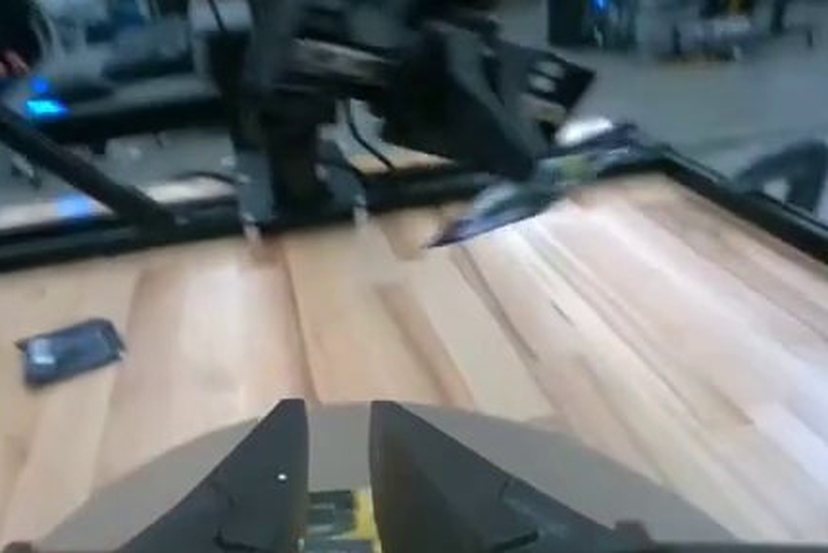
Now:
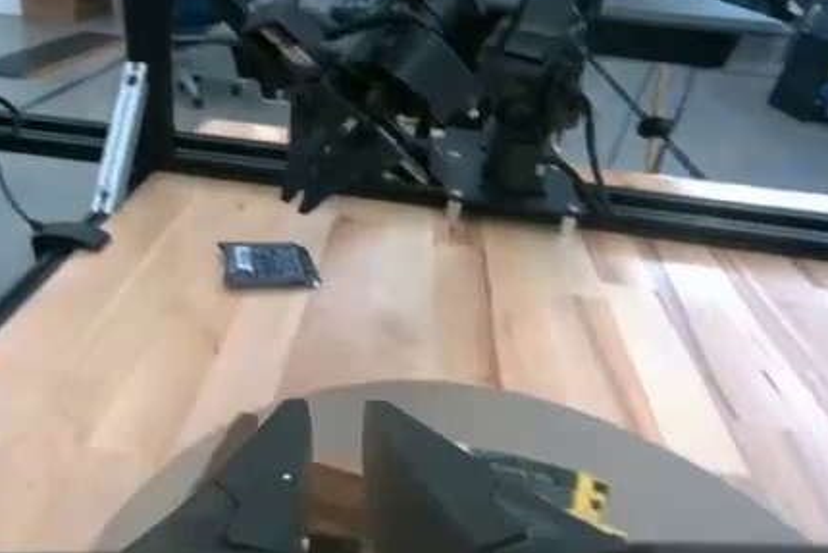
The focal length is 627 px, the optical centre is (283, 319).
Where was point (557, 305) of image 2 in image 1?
[362, 299]
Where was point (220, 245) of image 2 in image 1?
[17, 345]
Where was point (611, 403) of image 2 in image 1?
[423, 383]
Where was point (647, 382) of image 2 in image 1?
[453, 349]
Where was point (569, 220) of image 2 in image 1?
[360, 211]
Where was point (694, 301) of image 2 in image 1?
[484, 254]
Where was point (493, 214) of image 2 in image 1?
[291, 227]
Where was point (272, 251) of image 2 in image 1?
[73, 334]
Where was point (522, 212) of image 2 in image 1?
[318, 217]
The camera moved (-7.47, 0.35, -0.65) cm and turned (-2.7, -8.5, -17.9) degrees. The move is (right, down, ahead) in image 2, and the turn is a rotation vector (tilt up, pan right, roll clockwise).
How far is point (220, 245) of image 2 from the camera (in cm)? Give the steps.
In image 1: (17, 345)
Lens distortion: small
Without the rotation = (17, 345) rotated by (2.7, 8.5, 17.9) degrees = (128, 250)
Disparity in x = 128 − 220 = -92 px
Pixels from centre = 128 − 283 = -155 px
Depth = (focal length × move right − pixels from centre × move ahead) / disparity = (627 × (-7.47) − (-155) × (-0.65)) / (-92) = (-4683.69 − 100.75) / (-92) = -4784.44 / (-92) = 52.0 cm
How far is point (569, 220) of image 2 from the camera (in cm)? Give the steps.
In image 1: (360, 211)
Lens distortion: small
Without the rotation = (360, 211) rotated by (2.7, 8.5, 17.9) degrees = (492, 222)
Disparity in x = 492 − 569 = -77 px
Pixels from centre = 492 − 283 = 209 px
Depth = (focal length × move right − pixels from centre × move ahead) / disparity = (627 × (-7.47) − 209 × (-0.65)) / (-77) = (-4683.69 − (-135.85)) / (-77) = -4547.84 / (-77) = 59.1 cm
